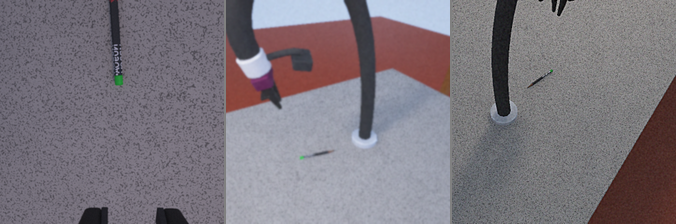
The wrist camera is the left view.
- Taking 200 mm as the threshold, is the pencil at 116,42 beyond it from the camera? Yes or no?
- yes
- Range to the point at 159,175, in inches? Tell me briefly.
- The distance between the lens and the point at 159,175 is 13.9 in.
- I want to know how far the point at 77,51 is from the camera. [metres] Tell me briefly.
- Measured from the camera, the point at 77,51 is 0.343 m away.
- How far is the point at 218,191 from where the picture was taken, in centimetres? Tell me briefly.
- The camera is separated from the point at 218,191 by 34.4 cm.
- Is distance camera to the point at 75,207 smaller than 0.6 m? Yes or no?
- yes
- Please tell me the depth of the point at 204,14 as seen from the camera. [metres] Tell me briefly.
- The estimated depth of the point at 204,14 from the camera is 0.315 m.
